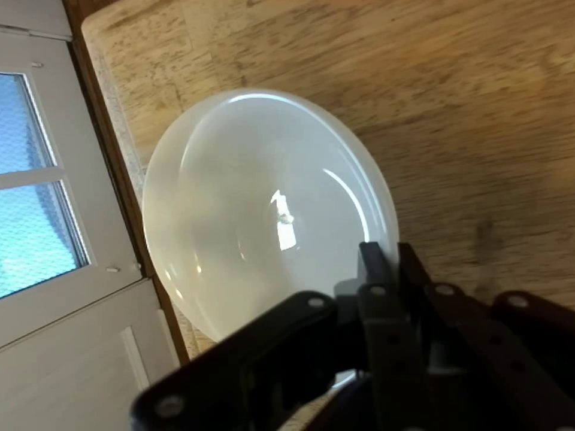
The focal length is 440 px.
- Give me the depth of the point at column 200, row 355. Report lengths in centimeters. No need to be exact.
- 10 centimeters.
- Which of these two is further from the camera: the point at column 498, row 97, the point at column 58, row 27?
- The point at column 58, row 27.
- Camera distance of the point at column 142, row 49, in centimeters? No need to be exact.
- 26 centimeters.
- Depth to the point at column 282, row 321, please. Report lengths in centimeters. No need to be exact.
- 11 centimeters.
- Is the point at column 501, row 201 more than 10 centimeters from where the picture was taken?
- Yes.
